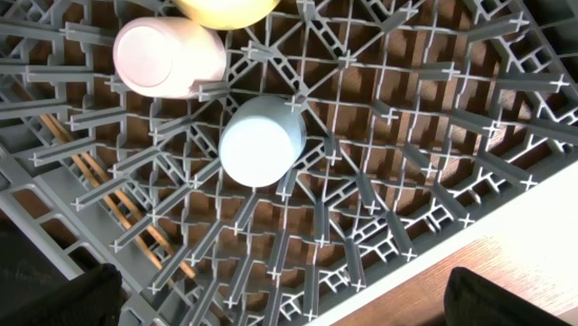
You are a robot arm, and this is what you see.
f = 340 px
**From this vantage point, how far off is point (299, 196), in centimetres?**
It's roughly 37.2 centimetres from the lens.

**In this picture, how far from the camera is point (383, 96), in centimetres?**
Looks like 34.1 centimetres.

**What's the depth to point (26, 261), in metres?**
0.438 metres, roughly.

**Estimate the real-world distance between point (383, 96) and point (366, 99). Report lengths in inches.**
About 0.7 inches apart.

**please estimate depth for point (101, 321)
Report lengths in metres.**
Looks like 0.085 metres.

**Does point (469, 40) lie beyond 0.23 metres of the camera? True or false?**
true

